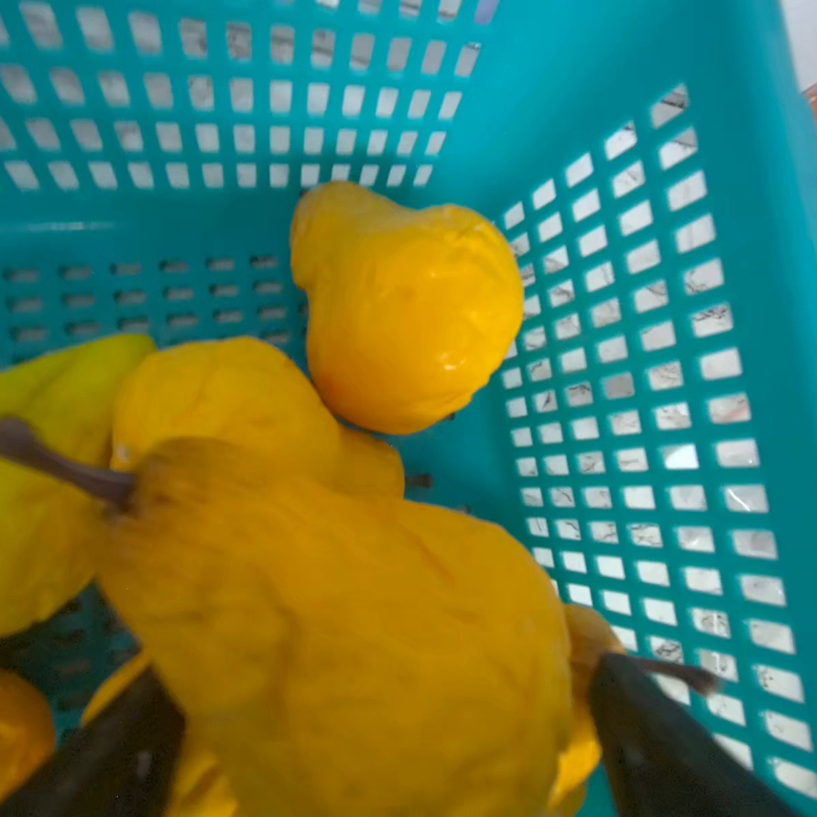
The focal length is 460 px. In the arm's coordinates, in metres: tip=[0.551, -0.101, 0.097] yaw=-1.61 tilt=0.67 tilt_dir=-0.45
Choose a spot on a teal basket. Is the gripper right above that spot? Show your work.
Teal basket: at (11, 180)
Where the gripper would land: (383, 675)
Offset right in the image ≈ -0.099 m
Offset up in the image ≈ 0.122 m
Image right, in the arm's axes = (cos(yaw), sin(yaw)) = (cos(-1.61), sin(-1.61)) = (-0.039, -0.999)
Image up, in the arm's axes = (-sin(yaw), cos(yaw)) = (0.999, -0.039)
Move = offset right × image right + offset up × image up = -0.099 × (-0.039, -0.999) + 0.122 × (0.999, -0.039) = (0.126, 0.094) m
Target = tip + move = (0.551, -0.101) + (0.126, 0.094) = (0.677, -0.007) m
Distance to move = √(0.126² + 0.094²) = 0.157 m
Lined up (within 0.02 m)? 0.157 ≥ 0.02, so no
